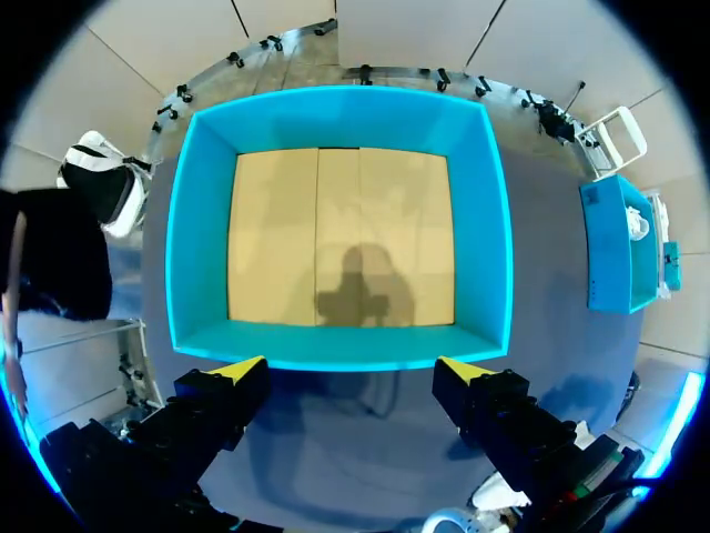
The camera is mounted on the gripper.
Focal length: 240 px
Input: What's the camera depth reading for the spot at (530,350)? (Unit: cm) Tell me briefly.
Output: The camera is 34.6 centimetres from the spot at (530,350).
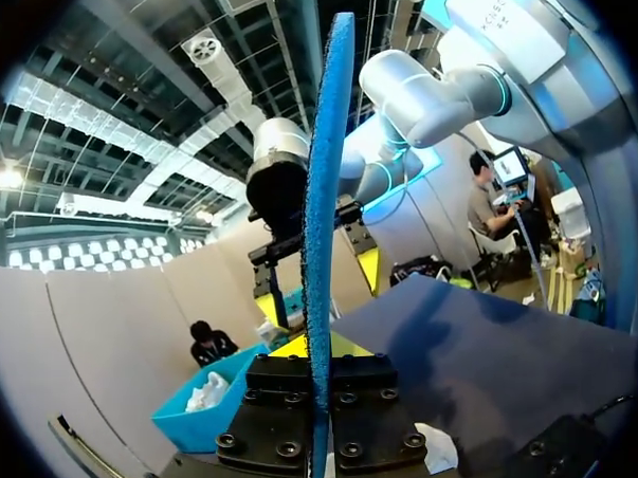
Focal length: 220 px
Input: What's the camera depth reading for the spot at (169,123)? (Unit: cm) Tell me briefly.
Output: The camera is 363.4 centimetres from the spot at (169,123).
